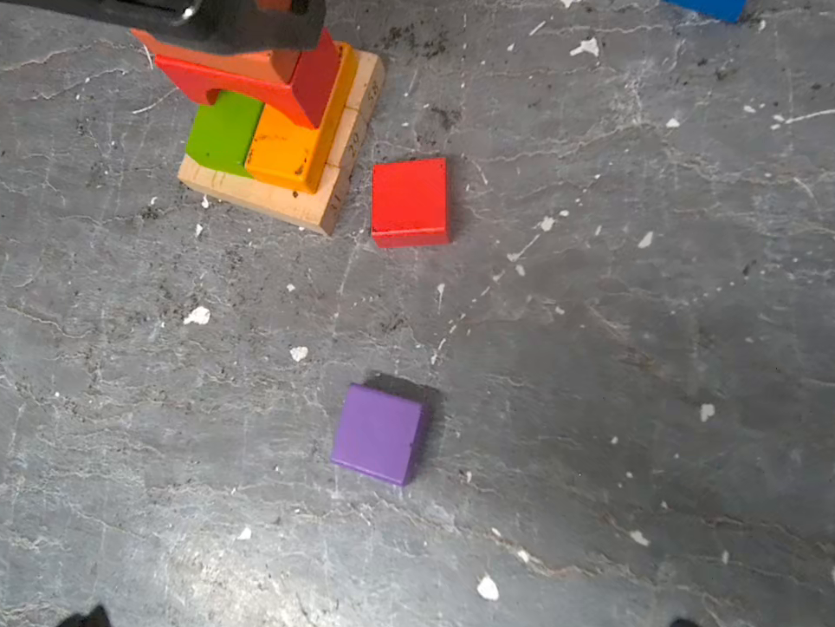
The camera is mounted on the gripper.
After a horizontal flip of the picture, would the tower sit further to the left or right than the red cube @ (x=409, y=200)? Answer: Right
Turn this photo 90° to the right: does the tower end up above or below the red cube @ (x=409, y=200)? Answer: Above
